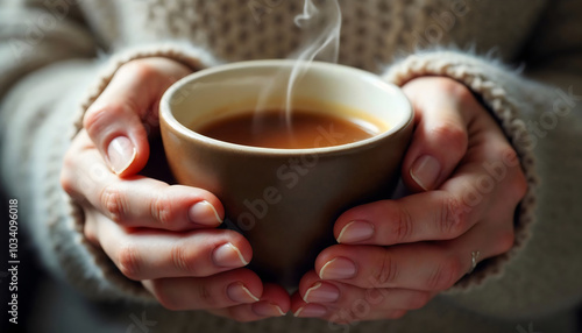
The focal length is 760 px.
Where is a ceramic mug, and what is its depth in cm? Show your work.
Position in the image: (285, 177)
Edge pixels: (164, 142), (399, 165)
Span in the image = sqrt((399 - 164)**2 + (165 - 142)**2) = 236 px
Physical span ~ 8.7 cm
Depth = focal length * physical span / span in the image = 760 * 8.7 / 236 = 28.0 cm
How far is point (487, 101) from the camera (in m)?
0.341
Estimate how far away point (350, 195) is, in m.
0.280
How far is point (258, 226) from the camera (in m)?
0.279
